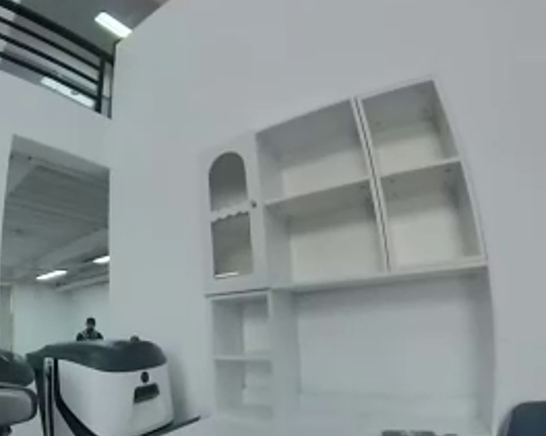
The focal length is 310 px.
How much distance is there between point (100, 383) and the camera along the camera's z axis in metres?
0.965

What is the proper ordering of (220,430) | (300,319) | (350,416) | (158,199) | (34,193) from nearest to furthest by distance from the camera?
1. (220,430)
2. (350,416)
3. (300,319)
4. (158,199)
5. (34,193)

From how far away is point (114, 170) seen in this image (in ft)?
7.148

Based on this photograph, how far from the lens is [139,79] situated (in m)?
2.308

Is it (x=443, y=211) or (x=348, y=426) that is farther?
(x=443, y=211)

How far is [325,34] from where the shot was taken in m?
1.610

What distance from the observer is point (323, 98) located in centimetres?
151.5

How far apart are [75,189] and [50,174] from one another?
1.126 ft

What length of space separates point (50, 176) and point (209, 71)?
1.599m

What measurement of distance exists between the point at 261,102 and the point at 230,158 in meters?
0.493

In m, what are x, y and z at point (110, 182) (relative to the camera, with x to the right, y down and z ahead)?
(-1.193, -0.314, 2.172)

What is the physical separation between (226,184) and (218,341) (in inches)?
26.03

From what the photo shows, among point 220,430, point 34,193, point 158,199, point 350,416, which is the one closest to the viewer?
point 220,430

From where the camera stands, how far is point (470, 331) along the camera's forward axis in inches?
40.27

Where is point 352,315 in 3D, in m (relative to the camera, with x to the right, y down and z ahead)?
(0.327, 0.371, 1.218)

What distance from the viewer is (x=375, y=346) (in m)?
1.147

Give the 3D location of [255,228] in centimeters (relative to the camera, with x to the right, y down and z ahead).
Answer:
(-6.5, 3.8, 120.2)

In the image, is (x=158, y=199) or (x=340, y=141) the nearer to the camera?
(x=340, y=141)

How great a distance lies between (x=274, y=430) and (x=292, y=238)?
2.628 feet

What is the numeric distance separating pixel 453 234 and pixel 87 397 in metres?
1.538

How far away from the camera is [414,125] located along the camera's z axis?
1308mm

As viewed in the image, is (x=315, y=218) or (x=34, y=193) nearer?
(x=315, y=218)

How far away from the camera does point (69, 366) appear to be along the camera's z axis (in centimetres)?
98.1
